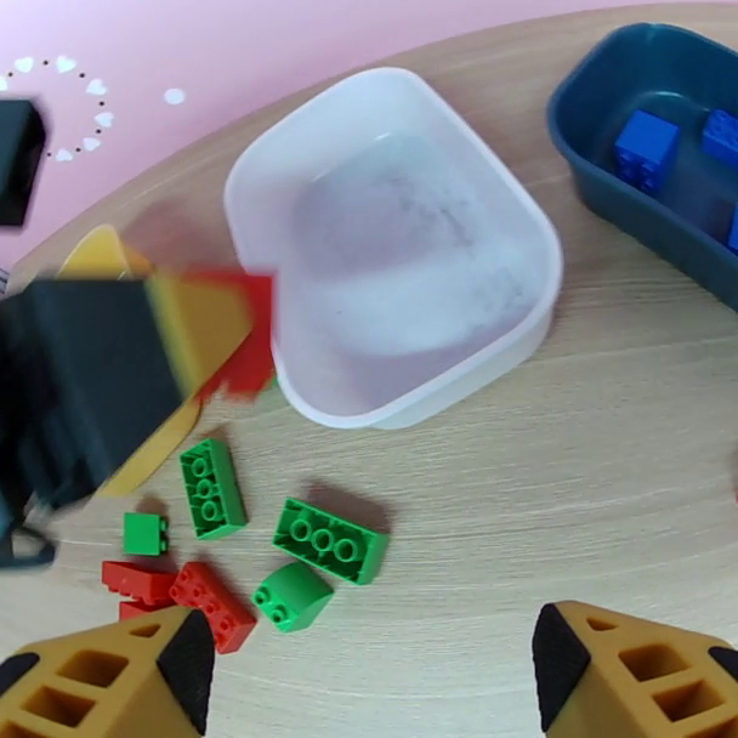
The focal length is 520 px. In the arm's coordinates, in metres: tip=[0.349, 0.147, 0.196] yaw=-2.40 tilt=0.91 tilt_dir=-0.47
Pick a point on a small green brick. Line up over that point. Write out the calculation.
Small green brick: pixel (205, 467)
Going straight down, the gripper lands at: (516, 582)
Gap right in the image ≈ -0.198 m
Gap up in the image ≈ 0.077 m
Image right, in the arm's axes = (cos(yaw), sin(yaw)) = (cos(-2.40), sin(-2.40)) = (-0.737, -0.675)
Image up, in the arm's axes = (-sin(yaw), cos(yaw)) = (0.675, -0.737)
Move = gap right × image right + gap up × image up = -0.198 × (-0.737, -0.675) + 0.077 × (0.675, -0.737) = (0.198, 0.077) m
Goal = tip + move = (0.349, 0.147) + (0.198, 0.077) = (0.547, 0.224) m
Length of the move = √(0.198² + 0.077²) = 0.212 m
Lined up before moving (within 0.02 m)? 0.212 ≥ 0.02, so no
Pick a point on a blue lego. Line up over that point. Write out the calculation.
Blue lego: pixel (728, 140)
Going straight down, the gripper lands at: (516, 582)
Gap right in the image ≈ 0.189 m
Gap up in the image ≈ 0.240 m
Image right, in the arm's axes = (cos(yaw), sin(yaw)) = (cos(-2.40), sin(-2.40)) = (-0.737, -0.675)
Image up, in the arm's axes = (-sin(yaw), cos(yaw)) = (0.675, -0.737)
Move = gap right × image right + gap up × image up = 0.189 × (-0.737, -0.675) + 0.240 × (0.675, -0.737) = (0.023, -0.304) m
Goal = tip + move = (0.349, 0.147) + (0.023, -0.304) = (0.372, -0.157) m
Length of the move = √(0.023² + (-0.304)²) = 0.305 m
Lined up before moving (within 0.02 m)? 0.305 ≥ 0.02, so no
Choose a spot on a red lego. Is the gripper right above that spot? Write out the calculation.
Red lego: pixel (199, 588)
Going straight down, the gripper lands at: (516, 582)
Gap right in the image ≈ -0.201 m
Gap up in the image ≈ -0.007 m
Image right, in the arm's axes = (cos(yaw), sin(yaw)) = (cos(-2.40), sin(-2.40)) = (-0.737, -0.675)
Image up, in the arm's axes = (-sin(yaw), cos(yaw)) = (0.675, -0.737)
Move = gap right × image right + gap up × image up = -0.201 × (-0.737, -0.675) + (-0.007) × (0.675, -0.737) = (0.143, 0.141) m
Goal = tip + move = (0.349, 0.147) + (0.143, 0.141) = (0.492, 0.288) m
Length of the move = √(0.143² + 0.141²) = 0.201 m
Lined up (within 0.02 m)? 0.201 ≥ 0.02, so no
